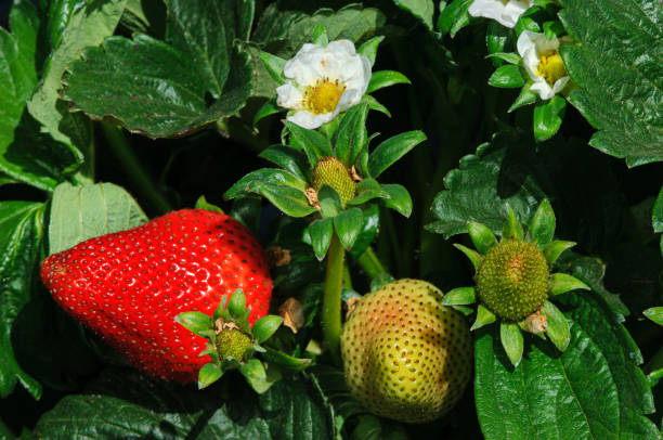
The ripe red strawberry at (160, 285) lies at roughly 27.7 centimeters from the camera.
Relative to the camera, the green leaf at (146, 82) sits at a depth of 30.9 centimeters.
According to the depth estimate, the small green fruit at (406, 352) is 26.6 centimeters from the camera.
